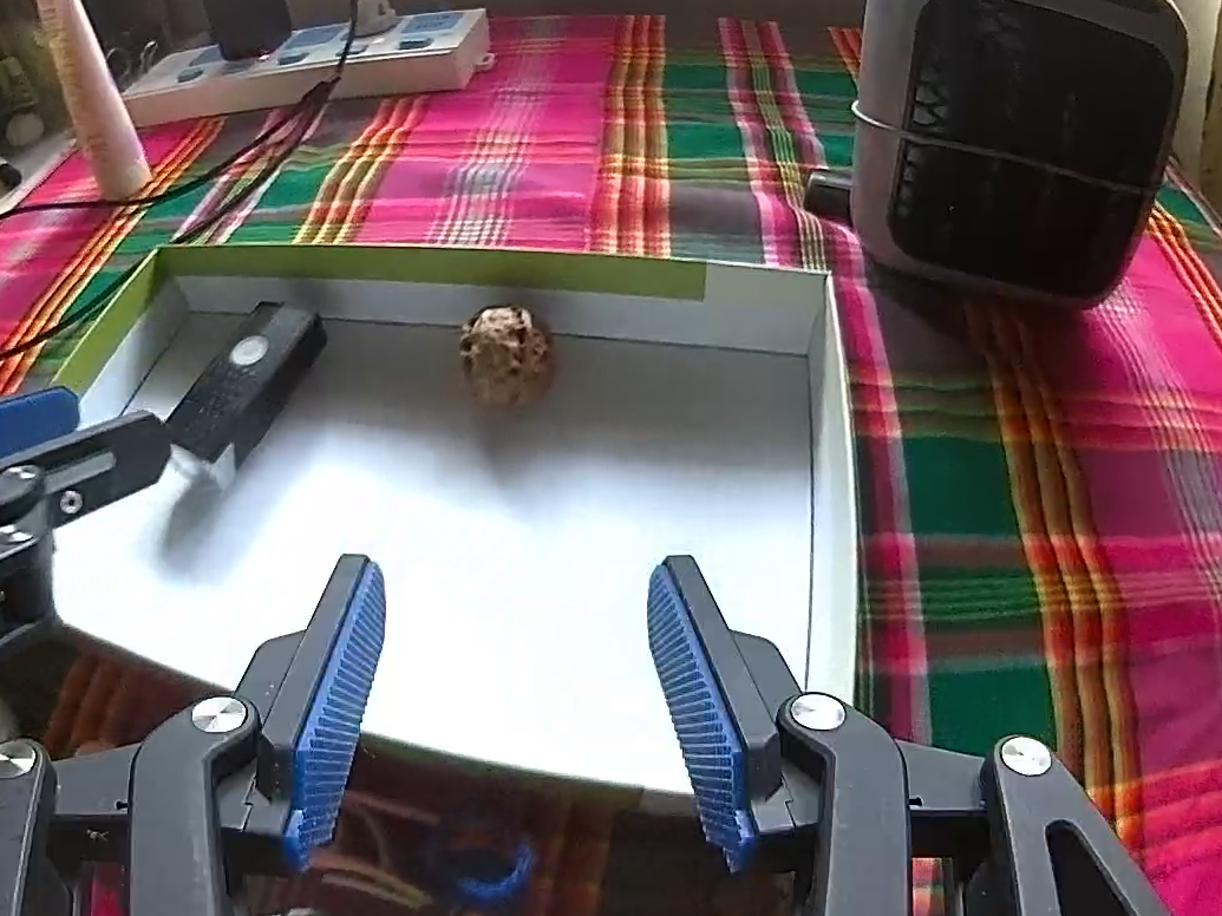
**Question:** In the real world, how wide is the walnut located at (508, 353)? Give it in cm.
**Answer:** 2.7

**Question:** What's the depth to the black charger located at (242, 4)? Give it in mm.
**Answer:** 391

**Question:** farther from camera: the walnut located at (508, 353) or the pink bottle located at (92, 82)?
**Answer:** pink bottle

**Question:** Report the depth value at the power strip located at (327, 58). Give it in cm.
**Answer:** 39.3

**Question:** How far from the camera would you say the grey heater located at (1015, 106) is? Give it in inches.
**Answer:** 6.7

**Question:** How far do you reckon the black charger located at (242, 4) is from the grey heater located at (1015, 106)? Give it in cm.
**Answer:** 42.2

